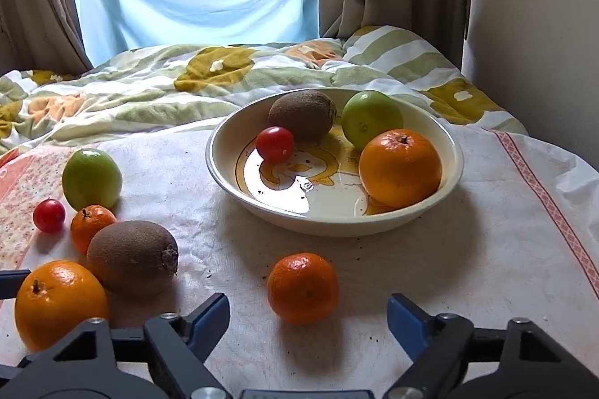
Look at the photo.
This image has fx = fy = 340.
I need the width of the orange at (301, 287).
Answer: Probably around 3.6cm.
